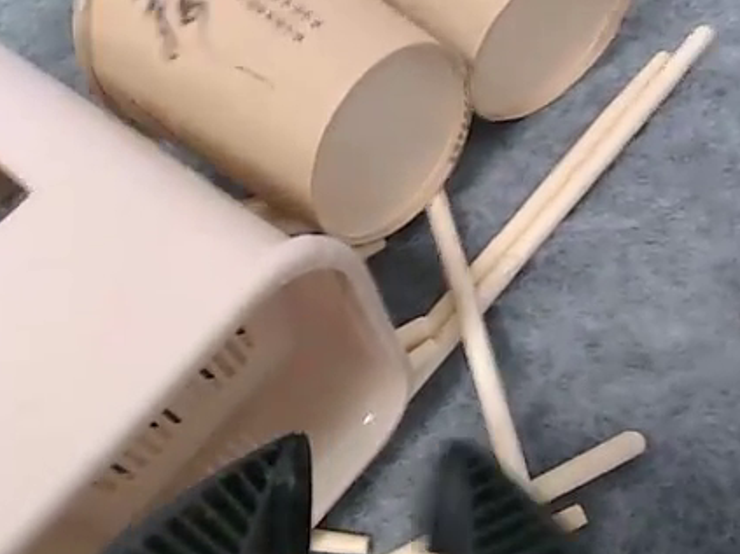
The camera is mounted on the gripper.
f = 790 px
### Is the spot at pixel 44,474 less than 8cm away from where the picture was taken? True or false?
False

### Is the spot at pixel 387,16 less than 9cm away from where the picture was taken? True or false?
False

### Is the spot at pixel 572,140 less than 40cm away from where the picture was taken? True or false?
True

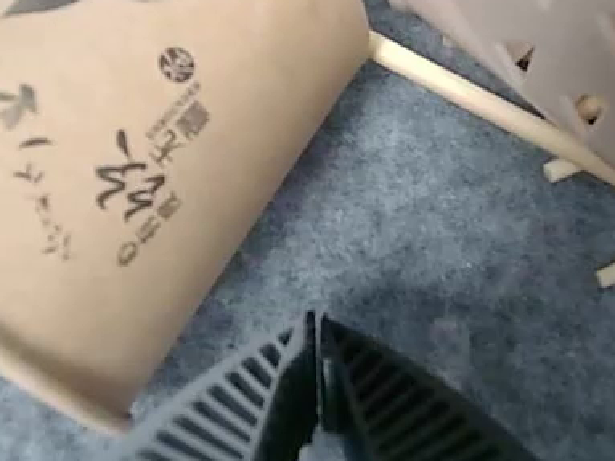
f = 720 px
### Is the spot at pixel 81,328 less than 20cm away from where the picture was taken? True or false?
True

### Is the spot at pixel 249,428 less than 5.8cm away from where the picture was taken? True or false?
False

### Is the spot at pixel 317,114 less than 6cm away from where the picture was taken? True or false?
False

